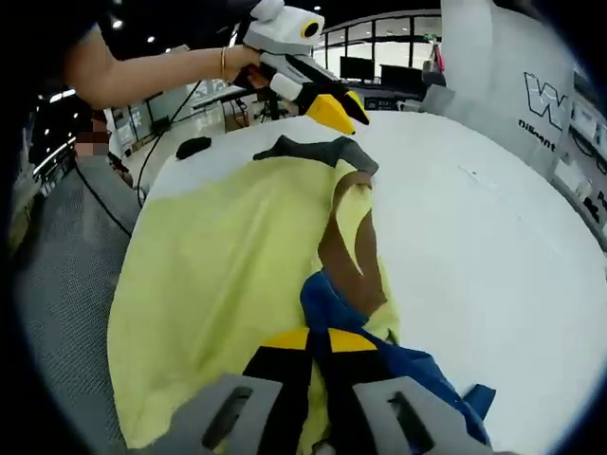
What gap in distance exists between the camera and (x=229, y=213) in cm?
20.6

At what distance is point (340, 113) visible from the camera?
162 mm

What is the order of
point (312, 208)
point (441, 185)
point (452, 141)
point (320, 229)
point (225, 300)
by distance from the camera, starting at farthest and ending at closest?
point (452, 141)
point (441, 185)
point (312, 208)
point (320, 229)
point (225, 300)

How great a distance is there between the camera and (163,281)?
0.485 ft

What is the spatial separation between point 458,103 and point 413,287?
232.1 centimetres

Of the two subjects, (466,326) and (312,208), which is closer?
(466,326)

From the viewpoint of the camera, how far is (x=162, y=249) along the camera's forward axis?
0.573ft

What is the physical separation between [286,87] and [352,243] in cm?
16.1

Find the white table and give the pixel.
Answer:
(493, 237)

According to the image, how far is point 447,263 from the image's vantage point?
153 mm

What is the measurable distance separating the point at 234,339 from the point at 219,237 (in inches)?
4.10

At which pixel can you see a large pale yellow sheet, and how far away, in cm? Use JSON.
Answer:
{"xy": [213, 270], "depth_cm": 15.5}

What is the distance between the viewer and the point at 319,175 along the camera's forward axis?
248 mm

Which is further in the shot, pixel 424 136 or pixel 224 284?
pixel 424 136

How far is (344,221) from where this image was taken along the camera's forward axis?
0.16 metres

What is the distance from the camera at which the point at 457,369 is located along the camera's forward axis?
9.0 cm

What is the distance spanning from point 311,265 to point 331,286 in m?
0.03

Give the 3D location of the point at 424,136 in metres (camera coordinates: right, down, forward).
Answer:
(0.280, -0.258, 0.410)

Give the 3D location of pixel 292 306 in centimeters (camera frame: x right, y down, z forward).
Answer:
(-1.6, 4.8, 13.3)
